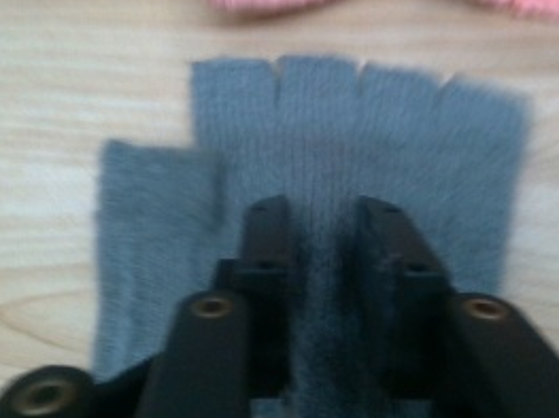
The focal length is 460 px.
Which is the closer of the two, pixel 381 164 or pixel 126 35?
pixel 381 164

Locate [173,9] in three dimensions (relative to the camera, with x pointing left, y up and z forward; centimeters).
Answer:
(3.8, 7.1, 16.3)

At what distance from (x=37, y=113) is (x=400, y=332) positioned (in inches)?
5.33

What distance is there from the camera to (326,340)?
8.8cm

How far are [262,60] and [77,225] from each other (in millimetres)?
71

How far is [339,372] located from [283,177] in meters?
0.041

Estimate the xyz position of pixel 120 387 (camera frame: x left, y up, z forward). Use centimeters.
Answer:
(1.9, -2.2, 5.5)

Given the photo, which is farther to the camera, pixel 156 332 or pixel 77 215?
pixel 77 215

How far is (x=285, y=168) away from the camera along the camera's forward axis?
0.330 feet

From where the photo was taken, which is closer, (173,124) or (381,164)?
(381,164)

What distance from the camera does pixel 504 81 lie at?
141 millimetres

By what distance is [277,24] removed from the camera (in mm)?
157

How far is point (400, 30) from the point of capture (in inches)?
5.99

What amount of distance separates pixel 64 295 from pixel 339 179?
0.081 metres

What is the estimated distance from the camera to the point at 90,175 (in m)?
0.139

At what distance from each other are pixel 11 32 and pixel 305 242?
14.1 centimetres

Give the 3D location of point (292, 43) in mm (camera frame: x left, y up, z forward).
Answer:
(-4, 55, 153)

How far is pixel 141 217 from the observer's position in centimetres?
9.7

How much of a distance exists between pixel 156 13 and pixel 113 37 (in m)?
0.017

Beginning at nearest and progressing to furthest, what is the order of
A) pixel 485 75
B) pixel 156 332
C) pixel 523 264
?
pixel 156 332
pixel 523 264
pixel 485 75

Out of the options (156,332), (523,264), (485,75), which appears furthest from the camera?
(485,75)

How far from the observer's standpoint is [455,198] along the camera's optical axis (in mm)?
99

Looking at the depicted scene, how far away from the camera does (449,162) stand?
102mm
